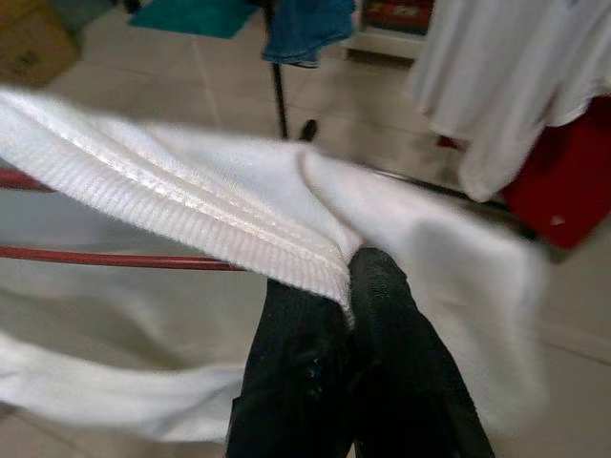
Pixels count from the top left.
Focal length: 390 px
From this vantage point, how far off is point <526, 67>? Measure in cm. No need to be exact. 54
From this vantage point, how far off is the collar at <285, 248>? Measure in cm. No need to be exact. 7
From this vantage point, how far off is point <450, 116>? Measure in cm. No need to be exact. 72
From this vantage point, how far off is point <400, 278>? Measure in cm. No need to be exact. 8
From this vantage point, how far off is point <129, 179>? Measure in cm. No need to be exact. 7
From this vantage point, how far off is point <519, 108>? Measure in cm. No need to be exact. 58
